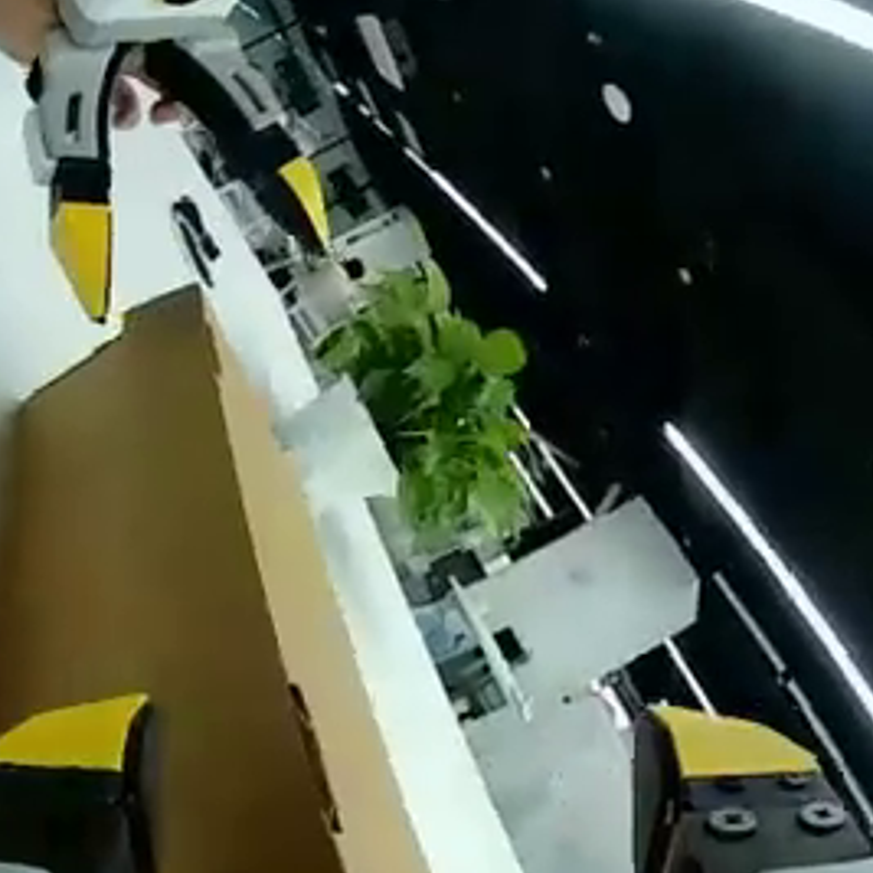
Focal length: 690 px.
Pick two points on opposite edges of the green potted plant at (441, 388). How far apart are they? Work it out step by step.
Real span: about 37.1 cm
Endpoints: (383, 278), (516, 529)
Span in the image = sqrt((516 - 383)^2 + (529 - 278)^2) = 284 px
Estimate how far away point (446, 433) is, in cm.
82.2
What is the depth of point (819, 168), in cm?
210.2
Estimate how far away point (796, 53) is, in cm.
190.1
